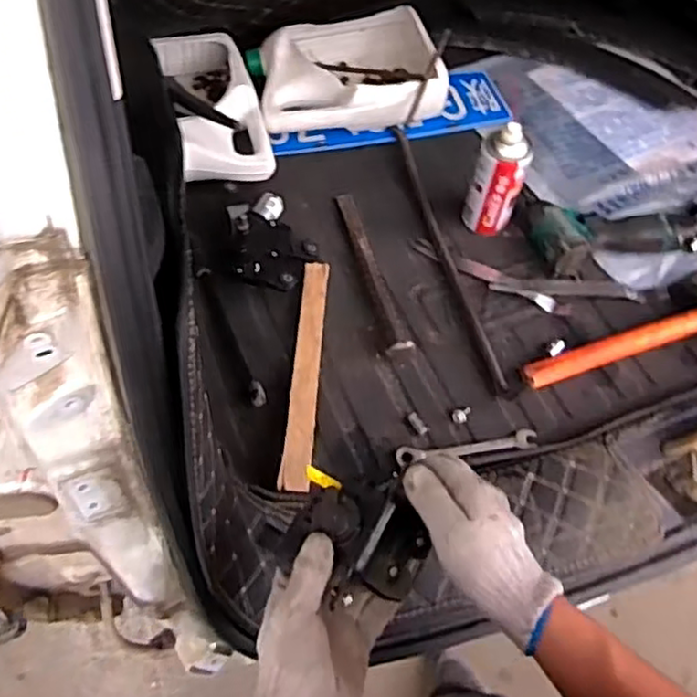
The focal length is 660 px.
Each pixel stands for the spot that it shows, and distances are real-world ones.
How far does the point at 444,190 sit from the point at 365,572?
2.109 feet

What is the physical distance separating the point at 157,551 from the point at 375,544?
193mm

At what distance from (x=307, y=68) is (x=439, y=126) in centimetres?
24.2

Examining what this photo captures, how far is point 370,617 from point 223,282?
48.5 cm

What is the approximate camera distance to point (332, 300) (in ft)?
2.99

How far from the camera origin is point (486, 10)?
1196mm

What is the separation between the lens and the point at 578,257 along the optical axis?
940 millimetres

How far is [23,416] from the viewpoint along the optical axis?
43.2 cm

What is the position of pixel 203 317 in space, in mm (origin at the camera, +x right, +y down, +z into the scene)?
(-196, -44, 872)

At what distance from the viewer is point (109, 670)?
141.0cm

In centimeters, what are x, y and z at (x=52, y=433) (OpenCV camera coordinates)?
(-20.6, 5.8, 45.0)

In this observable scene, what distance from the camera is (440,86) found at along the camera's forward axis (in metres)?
1.01

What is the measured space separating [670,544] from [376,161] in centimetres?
63.9

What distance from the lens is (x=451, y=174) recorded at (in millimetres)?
1033

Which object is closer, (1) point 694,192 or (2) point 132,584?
(2) point 132,584

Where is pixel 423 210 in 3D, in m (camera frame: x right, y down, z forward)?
(0.109, -0.211, 0.996)

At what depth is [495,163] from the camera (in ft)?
2.87

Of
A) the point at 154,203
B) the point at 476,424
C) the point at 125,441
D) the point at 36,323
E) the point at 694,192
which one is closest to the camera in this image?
the point at 36,323

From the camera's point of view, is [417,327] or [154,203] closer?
[154,203]

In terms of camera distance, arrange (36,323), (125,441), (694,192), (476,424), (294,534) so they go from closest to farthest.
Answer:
(36,323) < (125,441) < (294,534) < (476,424) < (694,192)

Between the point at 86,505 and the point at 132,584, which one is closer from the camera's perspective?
the point at 86,505

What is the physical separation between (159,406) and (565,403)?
23.43 inches

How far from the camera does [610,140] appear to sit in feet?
3.60
